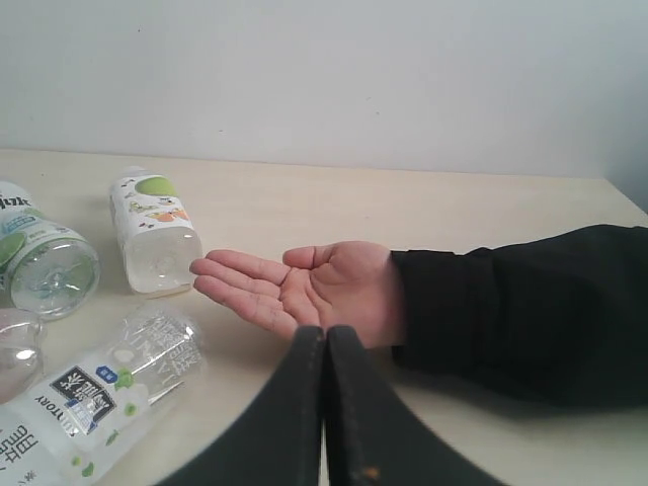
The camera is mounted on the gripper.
If a tape measure were stretched from the blue-label bottle at (92, 400) to the dark sleeve at (506, 304), which way would it unroll in the image, left or right? Right.
Turn the picture a quarter turn counterclockwise: would the dark sleeve at (506, 304) be above or below the green-label bottle at (46, 268)? Above.
Which of the white-label bottle at (152, 228) or the green-label bottle at (46, 268) would come nearer the other if slid rightward in the camera's view? The green-label bottle.
